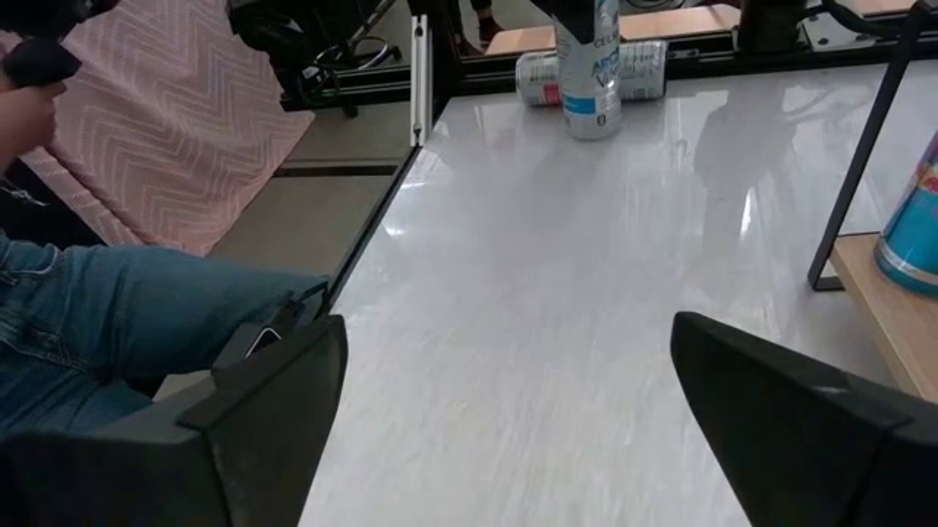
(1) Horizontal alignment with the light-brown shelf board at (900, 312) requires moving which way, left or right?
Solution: right
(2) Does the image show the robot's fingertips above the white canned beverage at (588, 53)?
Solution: no
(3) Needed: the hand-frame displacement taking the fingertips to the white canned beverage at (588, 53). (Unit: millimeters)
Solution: right by 100 mm, up by 83 mm, forward by 373 mm
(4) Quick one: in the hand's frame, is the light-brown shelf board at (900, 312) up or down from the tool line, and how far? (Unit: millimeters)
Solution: down by 55 mm
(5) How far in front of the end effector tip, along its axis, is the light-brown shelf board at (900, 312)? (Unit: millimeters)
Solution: 128 mm
